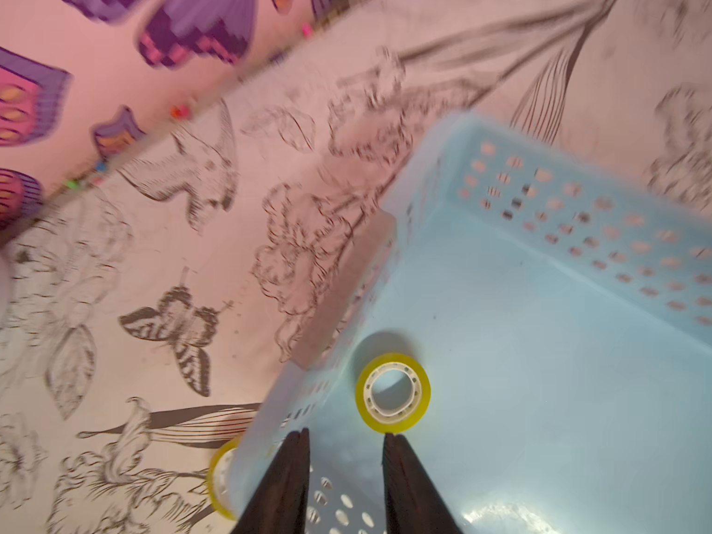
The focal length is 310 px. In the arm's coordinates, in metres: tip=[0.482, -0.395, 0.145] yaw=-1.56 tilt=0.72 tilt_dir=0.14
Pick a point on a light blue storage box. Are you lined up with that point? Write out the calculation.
Light blue storage box: at (601, 329)
Where the gripper would land if lowered vertically: (366, 400)
Gap right in the image ≈ 0.150 m
Gap up in the image ≈ 0.040 m
Image right, in the arm's axes = (cos(yaw), sin(yaw)) = (cos(-1.56), sin(-1.56)) = (0.011, -1.000)
Image up, in the arm's axes = (-sin(yaw), cos(yaw)) = (1.000, 0.011)
Move = gap right × image right + gap up × image up = 0.150 × (0.011, -1.000) + 0.040 × (1.000, 0.011) = (0.042, -0.150) m
New position = tip + move = (0.482, -0.395) + (0.042, -0.150) = (0.524, -0.545) m
Length of the move = √(0.042² + (-0.150)²) = 0.156 m
Lined up (within 0.02 m)? 0.156 ≥ 0.02, so no
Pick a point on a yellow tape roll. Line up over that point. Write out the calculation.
Yellow tape roll: at (388, 420)
Where the gripper would land if lowered vertically: (366, 400)
Gap right in the image ≈ 0.013 m
Gap up in the image ≈ -0.011 m
Image right, in the arm's axes = (cos(yaw), sin(yaw)) = (cos(-1.56), sin(-1.56)) = (0.011, -1.000)
Image up, in the arm's axes = (-sin(yaw), cos(yaw)) = (1.000, 0.011)
Move = gap right × image right + gap up × image up = 0.013 × (0.011, -1.000) + (-0.011) × (1.000, 0.011) = (-0.011, -0.013) m
New position = tip + move = (0.482, -0.395) + (-0.011, -0.013) = (0.471, -0.408) m
Length of the move = √((-0.011)² + (-0.013)²) = 0.017 m
Lined up to begin with (within 0.02 m)? 0.017 < 0.02, so yes
